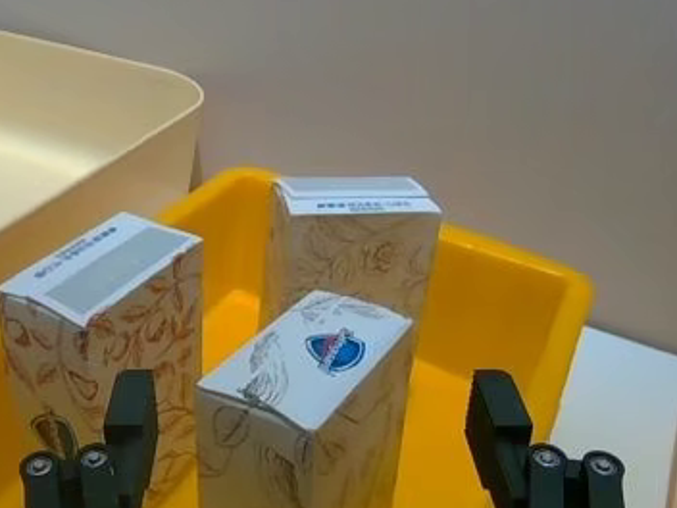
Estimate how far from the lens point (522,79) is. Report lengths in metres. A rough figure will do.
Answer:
0.40 metres
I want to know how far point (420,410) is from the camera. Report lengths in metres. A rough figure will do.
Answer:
0.35 metres
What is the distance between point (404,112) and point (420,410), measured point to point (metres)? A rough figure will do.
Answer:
0.17 metres
